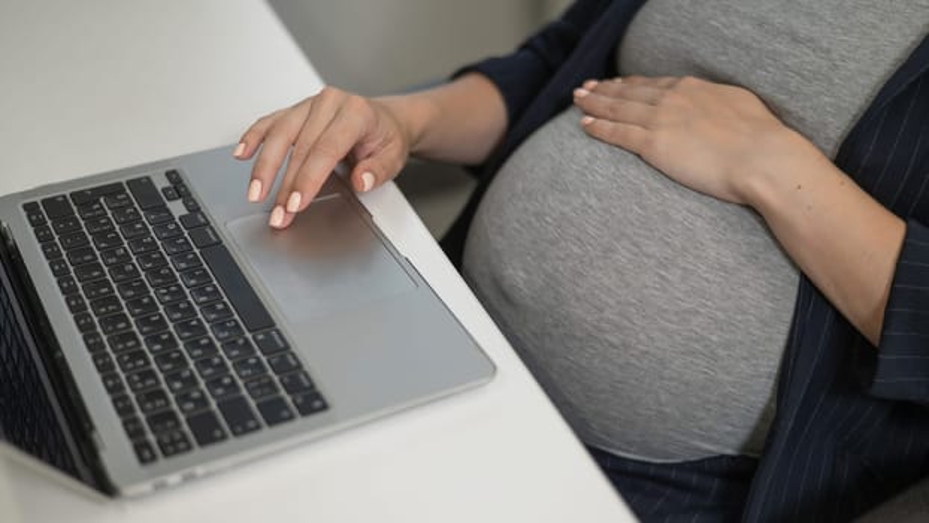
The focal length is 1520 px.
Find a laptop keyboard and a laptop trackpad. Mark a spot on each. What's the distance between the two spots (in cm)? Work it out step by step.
Laptop keyboard: at (169, 317), depth ≈ 93.7 cm
Laptop trackpad: at (320, 260), depth ≈ 99.1 cm
Gap across the image ≈ 9.5 cm
Depth gap = 99.1 - 93.7 = 5.4 cm
Straight-line distance = √(gap across the image² + depth gap²) = √(9.5² + 5.4²) = 10.9 cm
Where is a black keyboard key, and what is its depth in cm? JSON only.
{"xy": [236, 287], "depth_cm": 96.1}
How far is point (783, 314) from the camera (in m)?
1.077
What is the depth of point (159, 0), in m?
1.306
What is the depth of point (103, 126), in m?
1.133
